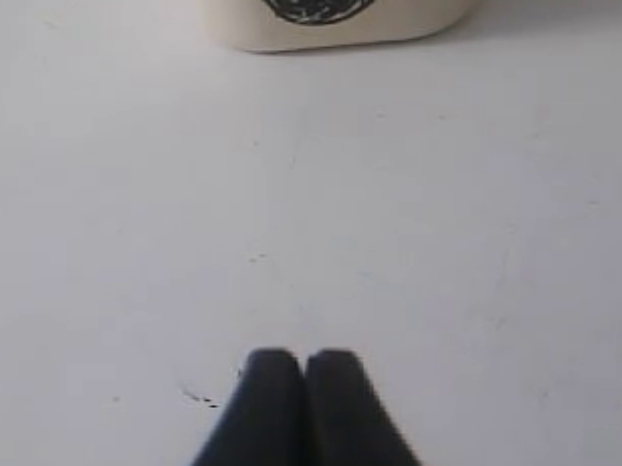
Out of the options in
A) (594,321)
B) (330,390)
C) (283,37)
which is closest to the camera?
(330,390)

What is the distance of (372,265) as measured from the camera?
0.385 metres

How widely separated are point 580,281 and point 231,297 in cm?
12.9

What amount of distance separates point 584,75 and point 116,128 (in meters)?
0.230

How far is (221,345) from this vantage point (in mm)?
357

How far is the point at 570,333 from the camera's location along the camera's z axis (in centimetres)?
35.0

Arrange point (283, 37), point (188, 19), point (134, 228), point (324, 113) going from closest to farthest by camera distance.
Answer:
point (134, 228) → point (324, 113) → point (283, 37) → point (188, 19)

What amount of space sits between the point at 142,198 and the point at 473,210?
0.467ft

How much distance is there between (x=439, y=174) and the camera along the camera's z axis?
43.0cm

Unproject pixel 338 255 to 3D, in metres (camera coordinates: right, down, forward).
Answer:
(0.011, 0.009, 0.392)

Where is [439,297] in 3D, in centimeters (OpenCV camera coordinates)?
(4.7, 2.3, 36.8)

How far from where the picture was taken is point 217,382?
34.3 centimetres

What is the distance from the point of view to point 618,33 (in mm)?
514

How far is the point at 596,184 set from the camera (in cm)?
41.6

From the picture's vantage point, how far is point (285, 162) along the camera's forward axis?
0.446 m

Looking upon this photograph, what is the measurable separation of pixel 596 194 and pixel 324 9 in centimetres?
17.4

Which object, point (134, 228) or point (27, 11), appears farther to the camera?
point (27, 11)

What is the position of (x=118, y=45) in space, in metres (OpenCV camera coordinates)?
(-0.109, -0.106, 0.551)

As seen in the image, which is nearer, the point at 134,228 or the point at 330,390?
the point at 330,390

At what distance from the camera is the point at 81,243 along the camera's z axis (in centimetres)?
41.2

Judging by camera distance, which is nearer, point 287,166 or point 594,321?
point 594,321

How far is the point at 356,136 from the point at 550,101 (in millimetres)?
94

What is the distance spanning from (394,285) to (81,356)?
117 mm
